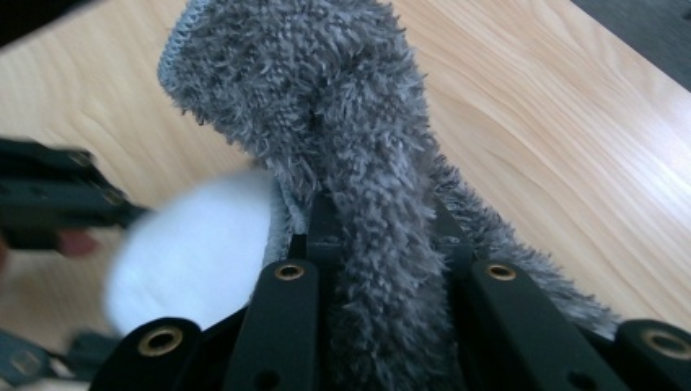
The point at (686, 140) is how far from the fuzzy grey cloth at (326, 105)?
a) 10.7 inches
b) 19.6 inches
a
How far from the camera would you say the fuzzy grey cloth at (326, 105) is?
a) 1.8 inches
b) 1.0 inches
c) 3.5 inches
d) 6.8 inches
c
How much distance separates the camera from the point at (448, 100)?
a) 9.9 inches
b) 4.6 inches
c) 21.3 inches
a
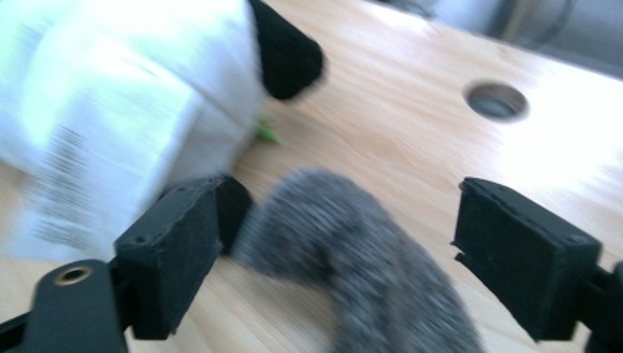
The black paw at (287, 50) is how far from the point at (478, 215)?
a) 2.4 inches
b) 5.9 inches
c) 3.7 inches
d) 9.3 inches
b
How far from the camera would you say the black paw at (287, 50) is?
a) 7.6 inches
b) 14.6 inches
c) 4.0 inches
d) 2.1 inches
a
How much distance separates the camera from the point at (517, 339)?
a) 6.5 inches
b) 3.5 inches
a
